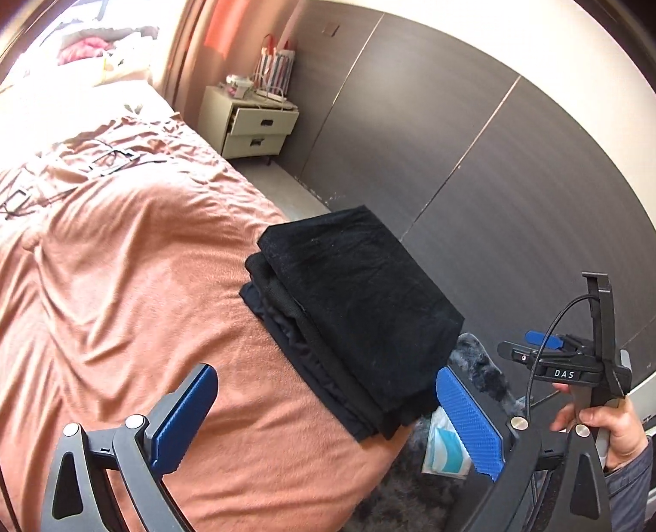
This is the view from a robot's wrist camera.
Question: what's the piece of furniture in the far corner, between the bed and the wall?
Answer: a small nightstand with two drawers

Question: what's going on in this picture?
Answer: a stack of folded black cloth sits on the edge of a bed with a salmon-coloured cover, with gripper jaws in front, a hand holding another gripper on the right and a small nightstand by the dark panelled wall.

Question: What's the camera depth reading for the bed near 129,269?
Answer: The camera is 0.300 m from the bed near 129,269.

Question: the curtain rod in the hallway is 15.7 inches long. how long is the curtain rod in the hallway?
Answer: 15.7 inches

